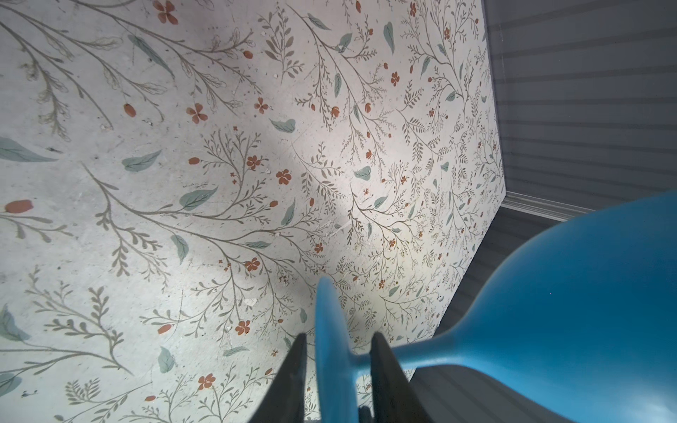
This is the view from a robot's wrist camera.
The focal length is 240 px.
Q1. Checking: how far is the spot at pixel (533, 169) from my camera right now?
A) 67.4 cm B) 139.8 cm
A1. A)

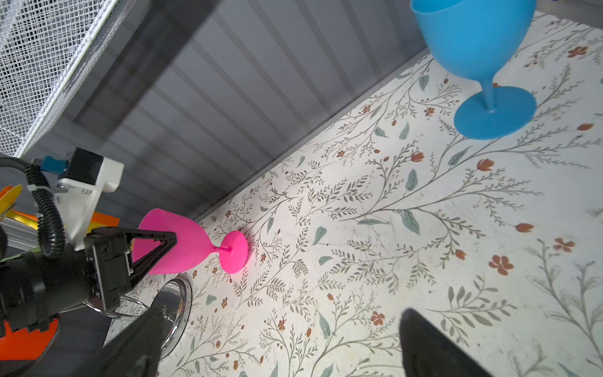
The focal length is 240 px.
Q2. Checking: how far is the spot at pixel (57, 368) from my camera right now?
A) 26.1 cm B) 56.3 cm C) 12.1 cm
A2. B)

